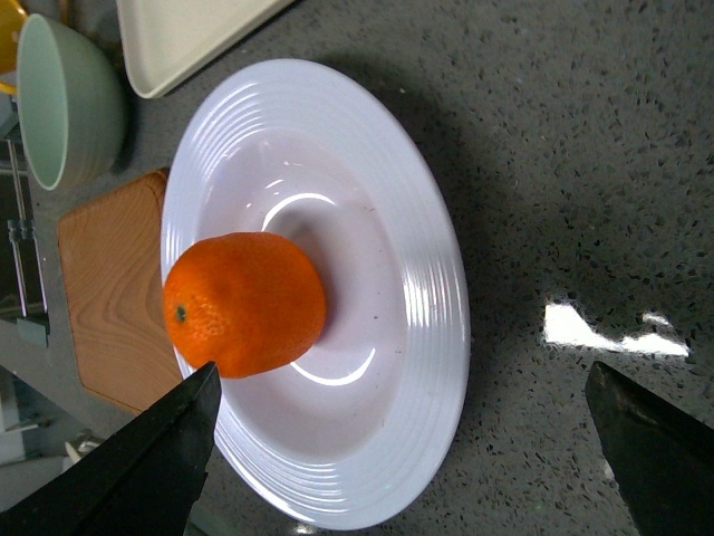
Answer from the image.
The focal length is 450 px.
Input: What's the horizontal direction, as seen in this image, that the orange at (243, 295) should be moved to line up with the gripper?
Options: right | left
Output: right
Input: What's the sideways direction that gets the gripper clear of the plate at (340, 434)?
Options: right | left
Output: right
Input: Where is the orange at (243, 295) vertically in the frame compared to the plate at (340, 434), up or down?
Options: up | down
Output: up
